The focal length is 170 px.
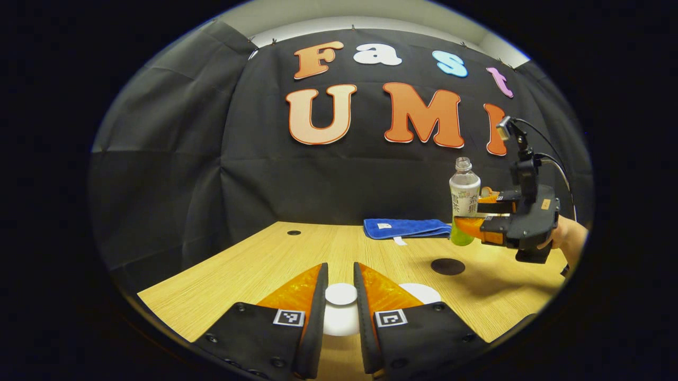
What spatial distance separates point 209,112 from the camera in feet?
1.536

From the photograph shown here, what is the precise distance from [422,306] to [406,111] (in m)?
0.744

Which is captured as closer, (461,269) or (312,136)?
(461,269)

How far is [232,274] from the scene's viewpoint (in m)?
0.290

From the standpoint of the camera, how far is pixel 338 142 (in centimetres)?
67.5

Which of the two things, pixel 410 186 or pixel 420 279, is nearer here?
pixel 420 279

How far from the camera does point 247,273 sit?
0.311 m

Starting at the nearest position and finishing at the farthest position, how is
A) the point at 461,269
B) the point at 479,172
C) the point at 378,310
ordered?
the point at 378,310 < the point at 461,269 < the point at 479,172

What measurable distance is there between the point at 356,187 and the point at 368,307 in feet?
2.104

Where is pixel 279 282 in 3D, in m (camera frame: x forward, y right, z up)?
(0.303, -0.130, -0.218)

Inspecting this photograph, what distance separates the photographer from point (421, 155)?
631 millimetres

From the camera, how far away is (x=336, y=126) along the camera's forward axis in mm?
663

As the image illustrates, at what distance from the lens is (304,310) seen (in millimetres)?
72

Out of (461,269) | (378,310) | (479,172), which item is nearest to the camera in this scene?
(378,310)

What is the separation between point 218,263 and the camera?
31.6cm

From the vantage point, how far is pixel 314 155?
2.297 ft

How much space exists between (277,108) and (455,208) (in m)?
0.827

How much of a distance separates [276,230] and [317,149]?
1.394 feet

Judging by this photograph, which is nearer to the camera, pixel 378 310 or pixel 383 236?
pixel 378 310

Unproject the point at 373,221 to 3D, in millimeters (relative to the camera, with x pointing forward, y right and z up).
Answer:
(703, 145, -138)

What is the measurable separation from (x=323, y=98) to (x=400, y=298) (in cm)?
80.0

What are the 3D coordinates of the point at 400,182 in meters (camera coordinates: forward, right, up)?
(0.672, 0.251, 0.053)

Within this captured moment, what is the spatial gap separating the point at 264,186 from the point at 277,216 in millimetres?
175
